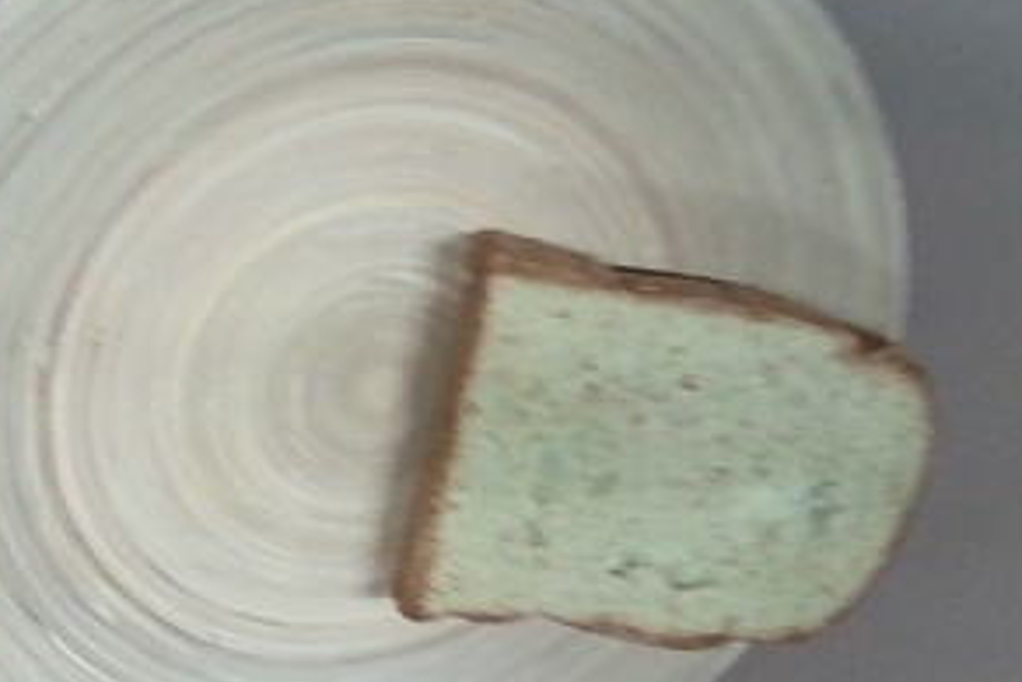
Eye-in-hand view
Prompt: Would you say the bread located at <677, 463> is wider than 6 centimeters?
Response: yes

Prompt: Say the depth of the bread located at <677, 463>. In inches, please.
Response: ~15.3 inches

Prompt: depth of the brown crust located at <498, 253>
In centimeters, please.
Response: ~35.9 centimeters

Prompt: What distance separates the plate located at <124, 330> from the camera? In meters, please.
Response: ~0.353 meters

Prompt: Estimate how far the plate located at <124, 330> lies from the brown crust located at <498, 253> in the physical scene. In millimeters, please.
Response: ~100 millimeters

